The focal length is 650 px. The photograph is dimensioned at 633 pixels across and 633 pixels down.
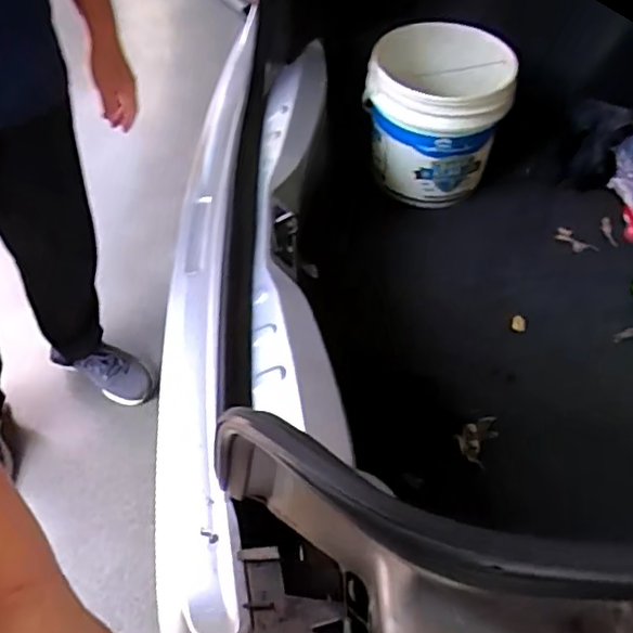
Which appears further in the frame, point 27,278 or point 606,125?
point 27,278

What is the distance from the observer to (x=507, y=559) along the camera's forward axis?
0.254 meters

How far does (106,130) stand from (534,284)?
1.394m

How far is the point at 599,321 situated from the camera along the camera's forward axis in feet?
3.261

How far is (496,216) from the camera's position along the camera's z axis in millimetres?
1138

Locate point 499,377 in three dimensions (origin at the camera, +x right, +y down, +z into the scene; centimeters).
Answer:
(26.7, 8.9, 95.0)

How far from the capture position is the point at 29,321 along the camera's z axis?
144.5 cm

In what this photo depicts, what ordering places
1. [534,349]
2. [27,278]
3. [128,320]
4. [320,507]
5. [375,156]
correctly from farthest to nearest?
[128,320] → [27,278] → [375,156] → [534,349] → [320,507]

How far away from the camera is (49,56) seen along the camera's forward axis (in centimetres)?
118.8

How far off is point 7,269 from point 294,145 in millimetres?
782

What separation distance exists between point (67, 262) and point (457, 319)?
861 millimetres

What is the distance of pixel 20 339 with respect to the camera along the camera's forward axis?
4.784 ft

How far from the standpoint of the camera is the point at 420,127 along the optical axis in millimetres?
1002

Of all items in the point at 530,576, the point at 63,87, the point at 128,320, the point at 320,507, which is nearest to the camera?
the point at 530,576

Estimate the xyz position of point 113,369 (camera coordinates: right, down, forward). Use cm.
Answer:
(-47.3, 12.2, 151.5)

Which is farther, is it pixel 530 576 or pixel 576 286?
pixel 576 286

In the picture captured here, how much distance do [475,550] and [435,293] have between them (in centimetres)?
65.7

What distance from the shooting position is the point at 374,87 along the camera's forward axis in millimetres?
988

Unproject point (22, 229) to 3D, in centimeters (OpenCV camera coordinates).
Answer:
(-59.1, -17.5, 130.5)

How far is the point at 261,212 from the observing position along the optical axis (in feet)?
2.735

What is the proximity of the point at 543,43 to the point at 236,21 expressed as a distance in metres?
1.918

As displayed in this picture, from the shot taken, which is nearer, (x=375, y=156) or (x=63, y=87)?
(x=375, y=156)

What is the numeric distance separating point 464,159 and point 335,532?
0.749m
